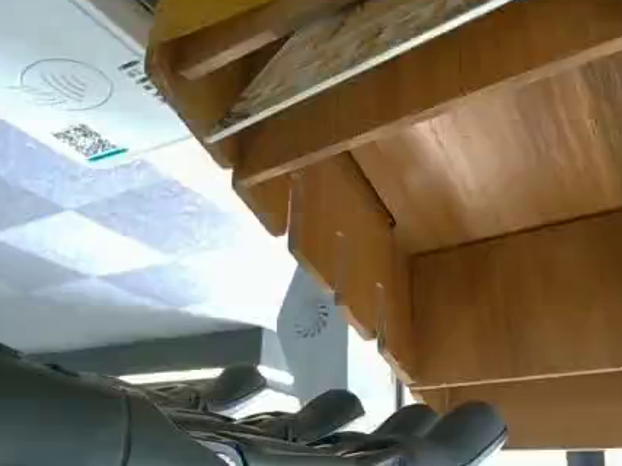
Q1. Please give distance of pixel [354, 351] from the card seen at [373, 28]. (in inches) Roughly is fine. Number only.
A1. 49

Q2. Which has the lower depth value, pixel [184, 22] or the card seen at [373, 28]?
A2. card seen at [373, 28]

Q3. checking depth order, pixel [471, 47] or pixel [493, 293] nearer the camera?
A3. pixel [471, 47]

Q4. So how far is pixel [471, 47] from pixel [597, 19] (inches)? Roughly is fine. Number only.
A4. 1

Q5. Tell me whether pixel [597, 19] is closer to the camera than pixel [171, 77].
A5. yes

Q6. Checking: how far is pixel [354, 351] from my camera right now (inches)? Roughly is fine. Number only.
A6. 52

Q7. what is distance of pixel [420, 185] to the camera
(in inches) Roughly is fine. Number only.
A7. 8

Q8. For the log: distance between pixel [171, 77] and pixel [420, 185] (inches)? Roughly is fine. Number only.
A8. 4

